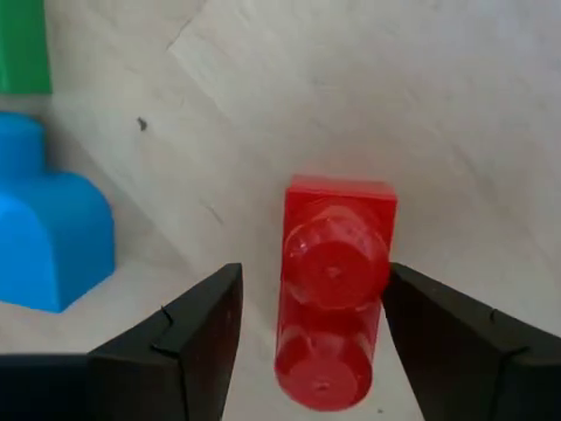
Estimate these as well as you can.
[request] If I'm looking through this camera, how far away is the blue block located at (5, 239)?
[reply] 10.8 cm
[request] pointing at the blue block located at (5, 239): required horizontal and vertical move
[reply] 8.9 cm left; 1.1 cm up
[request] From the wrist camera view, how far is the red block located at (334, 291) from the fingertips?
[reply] 2.4 cm
